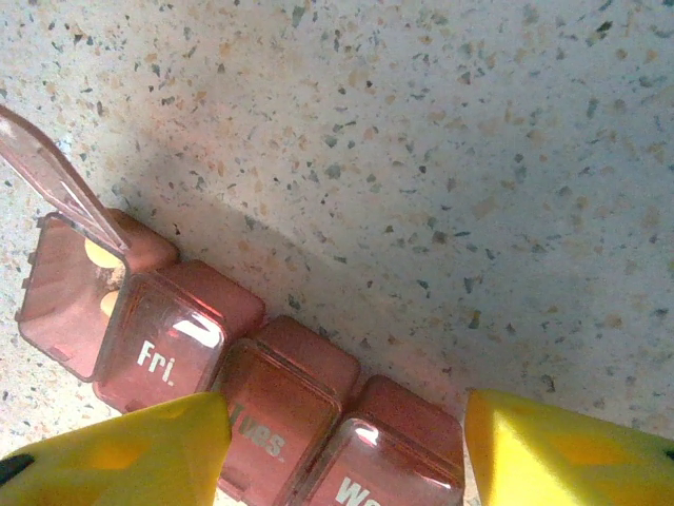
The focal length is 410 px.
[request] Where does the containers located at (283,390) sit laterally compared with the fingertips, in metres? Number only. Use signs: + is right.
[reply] -0.013
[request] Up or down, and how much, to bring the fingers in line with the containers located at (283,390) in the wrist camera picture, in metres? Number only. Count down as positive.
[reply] -0.007
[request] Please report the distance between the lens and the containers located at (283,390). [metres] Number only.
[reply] 0.089
